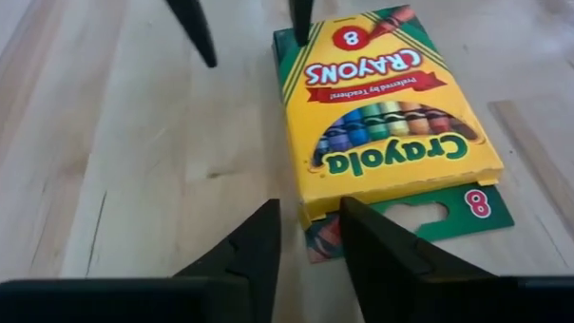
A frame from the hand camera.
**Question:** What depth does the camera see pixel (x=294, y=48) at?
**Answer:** 0.129 metres

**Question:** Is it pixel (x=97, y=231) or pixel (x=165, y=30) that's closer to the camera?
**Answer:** Pixel (x=97, y=231)

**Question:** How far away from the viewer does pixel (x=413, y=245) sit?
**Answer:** 0.071 metres

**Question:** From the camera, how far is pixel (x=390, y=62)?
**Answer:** 0.117 metres

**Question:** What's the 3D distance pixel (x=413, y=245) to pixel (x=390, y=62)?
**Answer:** 0.073 metres

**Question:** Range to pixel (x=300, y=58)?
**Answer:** 0.125 metres

